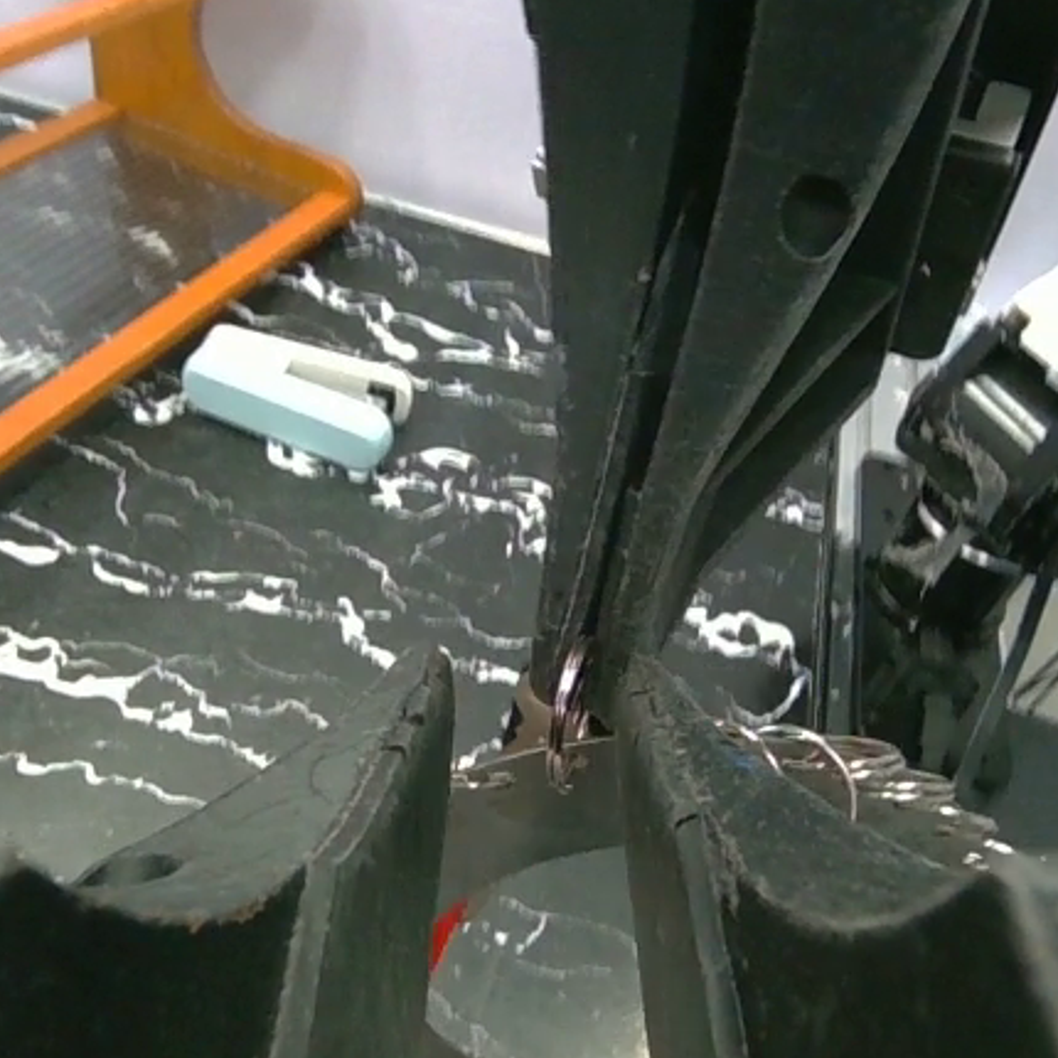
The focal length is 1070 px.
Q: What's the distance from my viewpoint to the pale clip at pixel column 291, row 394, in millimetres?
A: 505 mm.
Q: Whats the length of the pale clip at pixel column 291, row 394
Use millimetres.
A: 104 mm.
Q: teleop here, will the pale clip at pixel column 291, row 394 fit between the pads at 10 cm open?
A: Yes.
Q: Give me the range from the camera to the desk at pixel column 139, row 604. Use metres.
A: 0.439 m.
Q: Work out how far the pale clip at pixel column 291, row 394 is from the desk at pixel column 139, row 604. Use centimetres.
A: 12.5 cm.
